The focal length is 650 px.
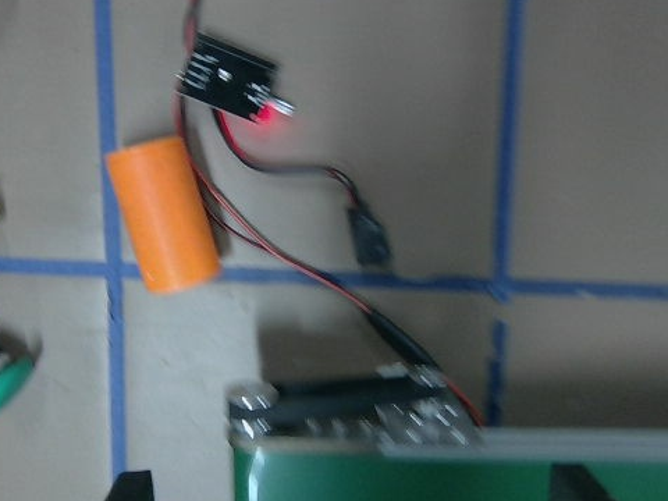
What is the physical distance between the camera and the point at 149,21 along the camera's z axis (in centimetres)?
37.2

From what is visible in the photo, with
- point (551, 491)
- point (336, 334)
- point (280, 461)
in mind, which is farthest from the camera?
point (336, 334)

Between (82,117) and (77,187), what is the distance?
4.2 centimetres

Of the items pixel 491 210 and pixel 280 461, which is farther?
pixel 491 210

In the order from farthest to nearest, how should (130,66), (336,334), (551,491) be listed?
1. (336,334)
2. (130,66)
3. (551,491)

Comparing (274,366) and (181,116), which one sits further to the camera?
(274,366)

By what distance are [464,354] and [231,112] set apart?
0.679 ft

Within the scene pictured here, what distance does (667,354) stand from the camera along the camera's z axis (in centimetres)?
41.8

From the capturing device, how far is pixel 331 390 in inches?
14.07

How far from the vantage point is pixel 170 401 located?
412 millimetres

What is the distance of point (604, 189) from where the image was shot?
39.9cm

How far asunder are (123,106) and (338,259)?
6.30 inches

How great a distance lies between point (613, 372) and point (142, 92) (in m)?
0.339

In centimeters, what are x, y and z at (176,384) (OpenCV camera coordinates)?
(-10.2, 8.7, 41.0)

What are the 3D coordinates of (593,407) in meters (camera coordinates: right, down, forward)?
(0.165, 0.100, 0.422)

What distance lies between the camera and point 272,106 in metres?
0.376

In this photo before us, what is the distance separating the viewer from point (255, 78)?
14.44 inches

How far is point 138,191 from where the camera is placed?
352mm

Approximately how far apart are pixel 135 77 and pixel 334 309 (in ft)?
0.608

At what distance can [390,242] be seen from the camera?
15.74 inches

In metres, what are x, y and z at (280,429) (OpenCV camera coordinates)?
(-0.029, 0.096, 0.345)

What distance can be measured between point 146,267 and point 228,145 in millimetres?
88

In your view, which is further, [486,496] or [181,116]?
[181,116]
